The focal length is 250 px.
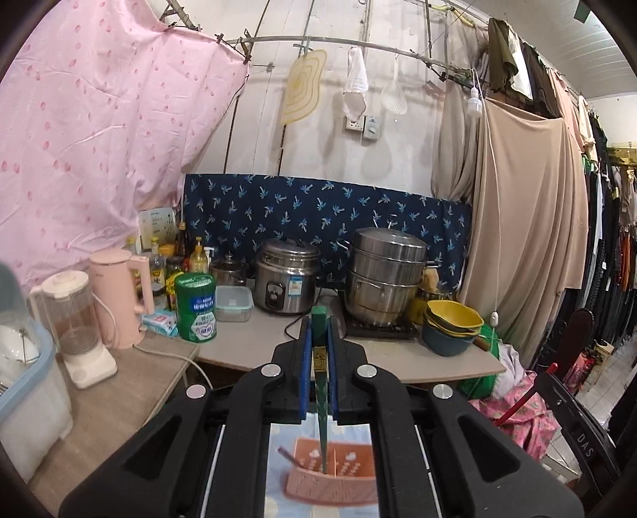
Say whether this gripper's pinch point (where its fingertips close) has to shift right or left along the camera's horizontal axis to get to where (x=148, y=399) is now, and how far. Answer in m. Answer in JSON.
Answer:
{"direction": "left", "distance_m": 0.360}

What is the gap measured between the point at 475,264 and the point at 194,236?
1.400 metres

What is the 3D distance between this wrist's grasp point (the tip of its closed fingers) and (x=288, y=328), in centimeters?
74.1

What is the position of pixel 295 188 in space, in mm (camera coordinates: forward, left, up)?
(1063, 107, 314)

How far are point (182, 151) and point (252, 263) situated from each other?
626 millimetres

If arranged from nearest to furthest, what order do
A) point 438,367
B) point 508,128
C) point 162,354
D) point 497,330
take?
1. point 162,354
2. point 438,367
3. point 508,128
4. point 497,330

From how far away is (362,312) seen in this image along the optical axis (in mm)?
846

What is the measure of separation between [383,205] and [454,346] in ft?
2.247

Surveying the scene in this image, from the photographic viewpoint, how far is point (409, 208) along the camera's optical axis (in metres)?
1.096

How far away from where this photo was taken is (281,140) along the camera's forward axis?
1113 mm

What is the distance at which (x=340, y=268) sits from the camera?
3.917 feet

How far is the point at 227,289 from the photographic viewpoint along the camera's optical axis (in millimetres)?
898

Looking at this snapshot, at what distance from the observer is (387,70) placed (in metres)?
1.021

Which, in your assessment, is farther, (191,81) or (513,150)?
(513,150)

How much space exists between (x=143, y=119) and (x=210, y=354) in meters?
0.869

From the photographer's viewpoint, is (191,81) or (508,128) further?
(508,128)

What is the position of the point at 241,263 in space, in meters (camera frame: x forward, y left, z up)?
(1.078, 0.351, -0.025)

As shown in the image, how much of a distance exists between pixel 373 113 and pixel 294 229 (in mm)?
735

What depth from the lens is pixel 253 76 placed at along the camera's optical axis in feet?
3.311

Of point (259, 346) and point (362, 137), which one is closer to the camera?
point (259, 346)

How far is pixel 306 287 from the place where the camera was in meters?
0.912

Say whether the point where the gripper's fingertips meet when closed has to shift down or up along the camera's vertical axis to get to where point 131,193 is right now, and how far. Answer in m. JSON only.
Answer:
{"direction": "up", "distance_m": 0.278}

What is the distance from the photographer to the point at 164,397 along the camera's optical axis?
383mm

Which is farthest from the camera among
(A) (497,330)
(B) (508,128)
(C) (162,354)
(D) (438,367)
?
(A) (497,330)

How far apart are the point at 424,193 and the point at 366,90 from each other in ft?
2.084

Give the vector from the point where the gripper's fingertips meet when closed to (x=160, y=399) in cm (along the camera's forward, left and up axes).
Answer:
(24.3, 33.5, -26.3)

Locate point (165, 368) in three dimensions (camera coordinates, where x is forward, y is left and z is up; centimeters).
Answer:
(46.8, 37.6, -26.8)
